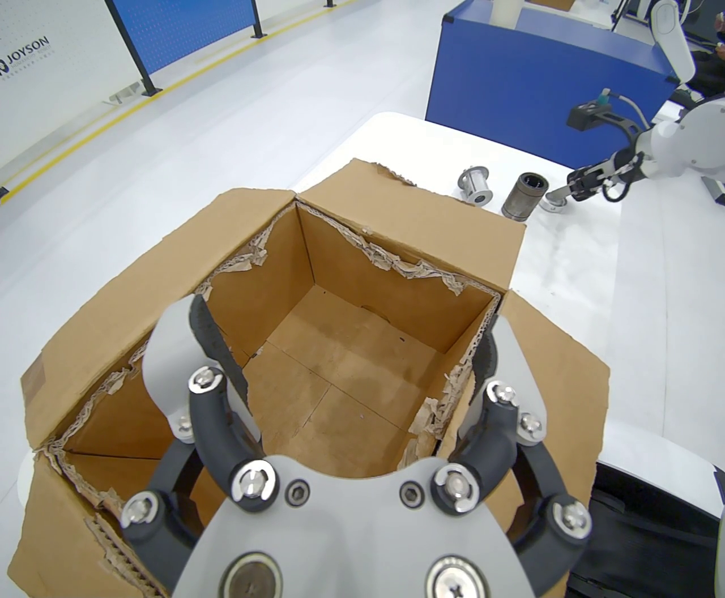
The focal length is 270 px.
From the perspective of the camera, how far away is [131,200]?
4.975ft

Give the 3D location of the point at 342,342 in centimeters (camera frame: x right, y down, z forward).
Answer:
(-1.3, 5.2, 37.4)

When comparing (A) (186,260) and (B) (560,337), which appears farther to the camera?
(A) (186,260)

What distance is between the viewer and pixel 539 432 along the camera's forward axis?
0.263 ft

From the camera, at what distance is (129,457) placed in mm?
244

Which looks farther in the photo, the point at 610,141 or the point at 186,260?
the point at 610,141

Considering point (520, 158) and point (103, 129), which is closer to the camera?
point (520, 158)

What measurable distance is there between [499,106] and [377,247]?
2.893ft

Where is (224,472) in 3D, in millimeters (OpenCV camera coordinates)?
(-30, 40, 62)

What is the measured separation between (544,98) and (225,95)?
8.048 ft

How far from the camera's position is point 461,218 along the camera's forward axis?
11.52 inches

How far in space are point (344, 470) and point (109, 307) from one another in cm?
28.9

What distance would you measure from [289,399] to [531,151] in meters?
1.037

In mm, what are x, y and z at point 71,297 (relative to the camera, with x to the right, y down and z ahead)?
(-1316, -37, 1186)

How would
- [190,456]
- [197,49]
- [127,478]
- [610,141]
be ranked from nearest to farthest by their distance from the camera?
[190,456] < [127,478] < [610,141] < [197,49]

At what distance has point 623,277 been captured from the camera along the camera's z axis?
1.272 meters

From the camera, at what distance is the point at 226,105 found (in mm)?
2080

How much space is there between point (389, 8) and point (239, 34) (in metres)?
2.115

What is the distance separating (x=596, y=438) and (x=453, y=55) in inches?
40.27

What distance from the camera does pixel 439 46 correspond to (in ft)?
2.494

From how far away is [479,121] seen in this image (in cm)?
86.4

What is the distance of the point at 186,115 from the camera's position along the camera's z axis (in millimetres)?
2023

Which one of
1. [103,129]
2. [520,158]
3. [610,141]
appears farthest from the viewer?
[103,129]
